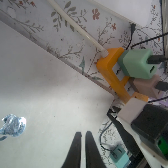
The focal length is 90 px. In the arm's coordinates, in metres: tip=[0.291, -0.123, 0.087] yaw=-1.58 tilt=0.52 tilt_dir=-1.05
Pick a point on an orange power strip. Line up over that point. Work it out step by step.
Orange power strip: at (111, 72)
Spot straight below the gripper: (67, 109)
Error right in the image: about 0.079 m
Error up in the image: about 0.051 m
Image right, in the arm's axes = (cos(yaw), sin(yaw)) = (cos(-1.58), sin(-1.58)) = (-0.009, -1.000)
Image up, in the arm's axes = (-sin(yaw), cos(yaw)) = (1.000, -0.009)
Move = error right * image right + error up * image up = 0.079 * (-0.009, -1.000) + 0.051 * (1.000, -0.009) = (0.050, -0.079) m
Goal = tip + move = (0.291, -0.123) + (0.050, -0.079) = (0.341, -0.202) m
Distance to move = sqrt(0.050^2 + (-0.079)^2) = 0.093 m
Lined up before moving (within 0.02 m)? 0.093 >= 0.02, so no
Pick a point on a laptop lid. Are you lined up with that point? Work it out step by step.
Laptop lid: at (15, 87)
Spot straight below the gripper: (67, 109)
Error right in the image: about -0.063 m
Error up in the image: about 0.040 m
Image right, in the arm's axes = (cos(yaw), sin(yaw)) = (cos(-1.58), sin(-1.58)) = (-0.009, -1.000)
Image up, in the arm's axes = (-sin(yaw), cos(yaw)) = (1.000, -0.009)
Move = error right * image right + error up * image up = -0.063 * (-0.009, -1.000) + 0.040 * (1.000, -0.009) = (0.041, 0.063) m
Goal = tip + move = (0.291, -0.123) + (0.041, 0.063) = (0.332, -0.060) m
Distance to move = sqrt(0.041^2 + 0.063^2) = 0.075 m
Lined up (within 0.02 m)? 0.075 >= 0.02, so no
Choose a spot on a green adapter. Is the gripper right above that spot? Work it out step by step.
Green adapter: at (136, 63)
Spot straight below the gripper: (67, 109)
Error right in the image: about 0.091 m
Error up in the image: about 0.066 m
Image right, in the arm's axes = (cos(yaw), sin(yaw)) = (cos(-1.58), sin(-1.58)) = (-0.009, -1.000)
Image up, in the arm's axes = (-sin(yaw), cos(yaw)) = (1.000, -0.009)
Move = error right * image right + error up * image up = 0.091 * (-0.009, -1.000) + 0.066 * (1.000, -0.009) = (0.065, -0.092) m
Goal = tip + move = (0.291, -0.123) + (0.065, -0.092) = (0.356, -0.215) m
Distance to move = sqrt(0.065^2 + (-0.092)^2) = 0.113 m
Lined up (within 0.02 m)? 0.113 >= 0.02, so no
